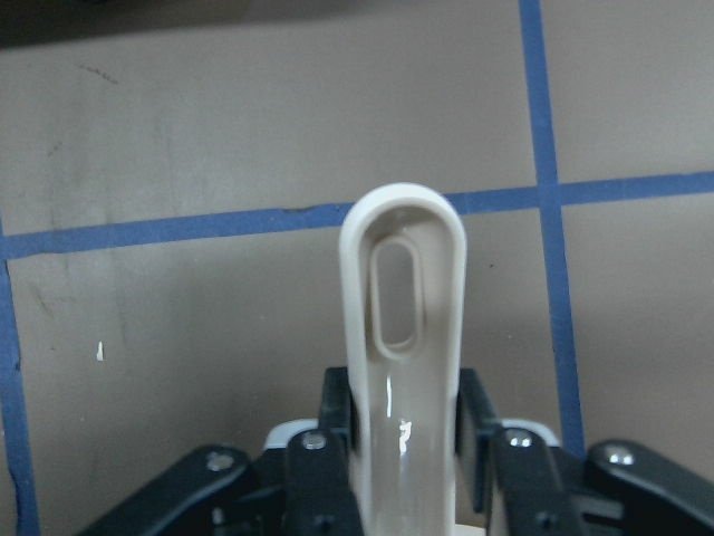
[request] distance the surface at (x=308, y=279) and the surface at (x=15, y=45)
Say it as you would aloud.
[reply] six inches
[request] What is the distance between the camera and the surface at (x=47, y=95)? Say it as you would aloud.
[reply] nine inches
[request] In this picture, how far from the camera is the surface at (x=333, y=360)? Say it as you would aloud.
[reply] nine inches
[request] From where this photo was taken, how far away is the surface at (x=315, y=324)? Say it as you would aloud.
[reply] nine inches
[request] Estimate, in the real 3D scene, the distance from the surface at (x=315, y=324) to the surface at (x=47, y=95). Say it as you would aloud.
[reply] six inches
